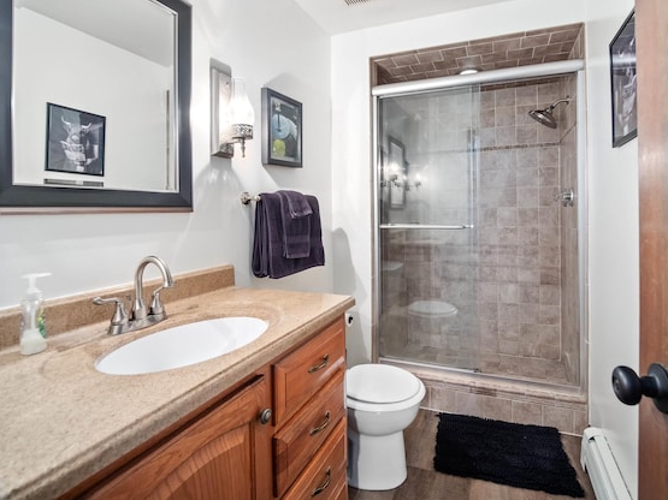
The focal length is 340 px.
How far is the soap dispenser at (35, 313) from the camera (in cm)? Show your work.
Edge pixels: (35, 273), (32, 354)
Actual span ≈ 18.2 cm
Apparent span = sqrt((35 - 32)^2 + (354 - 273)^2) = 81 px
Distance = focal length * actual span / apparent span = 340 * 18.2 / 81 = 76.4 cm
